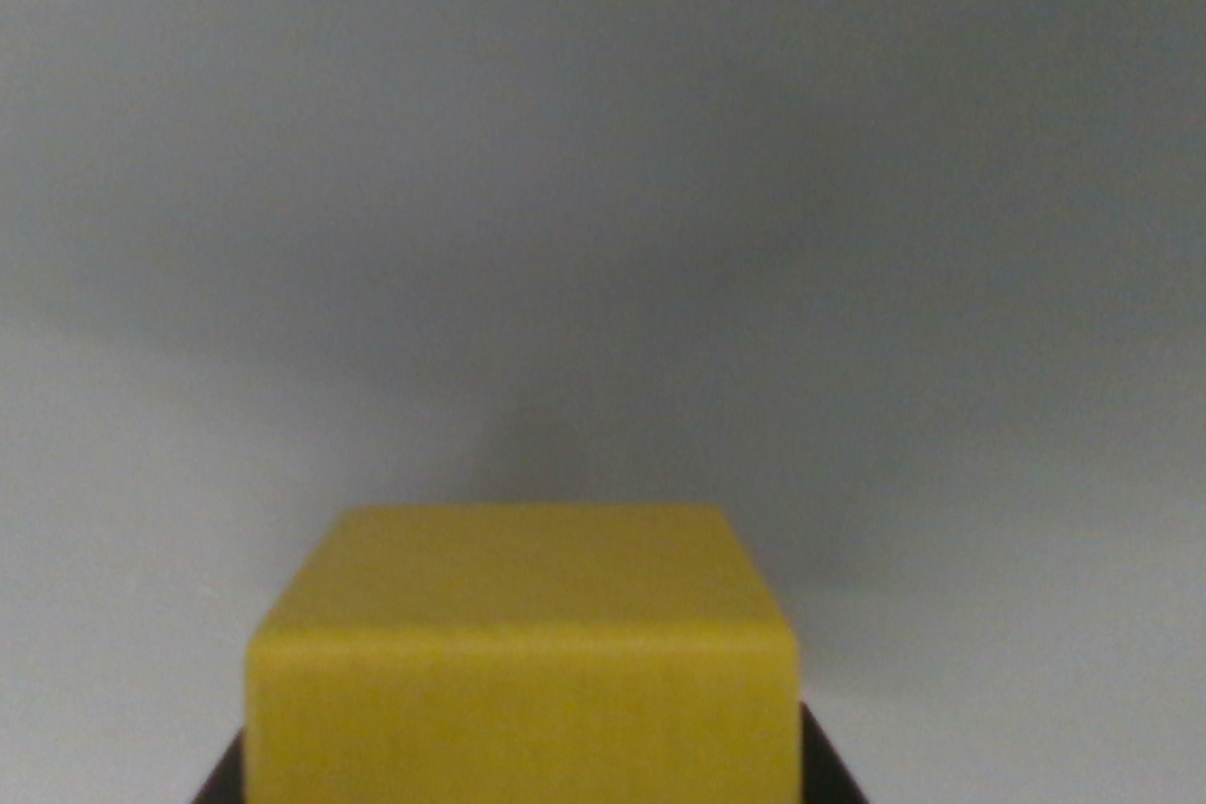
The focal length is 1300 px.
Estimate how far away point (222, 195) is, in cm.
16.8
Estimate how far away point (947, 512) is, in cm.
17.2
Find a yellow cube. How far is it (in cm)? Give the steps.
Pixel: (454, 653)
Opposite edges: (248, 654), (795, 654)
Apparent span = 795 - 248 = 547 px
True span ≈ 4.3 cm
Distance from the camera = focal length * true span / apparent span = 1300 * 4.3 / 547 = 10.2 cm
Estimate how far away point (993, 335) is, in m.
0.170
